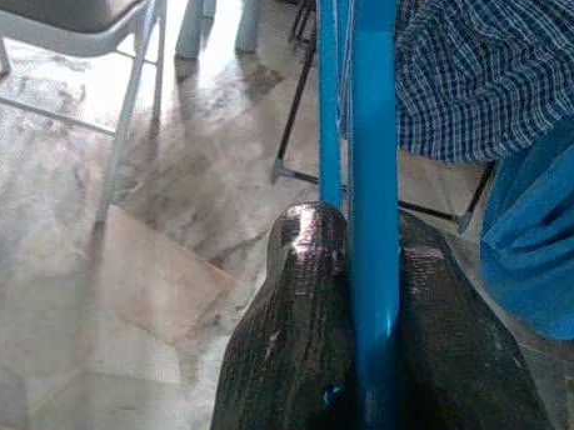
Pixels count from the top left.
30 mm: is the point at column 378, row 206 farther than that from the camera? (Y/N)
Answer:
Y
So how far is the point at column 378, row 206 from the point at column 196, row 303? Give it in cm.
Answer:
Estimated: 93 cm.
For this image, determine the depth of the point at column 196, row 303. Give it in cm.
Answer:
I'd say 96 cm.
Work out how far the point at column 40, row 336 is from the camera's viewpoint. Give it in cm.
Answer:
84 cm.
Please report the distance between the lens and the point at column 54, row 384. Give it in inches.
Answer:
About 31 in from the camera.
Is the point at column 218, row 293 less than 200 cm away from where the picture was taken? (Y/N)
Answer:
Y
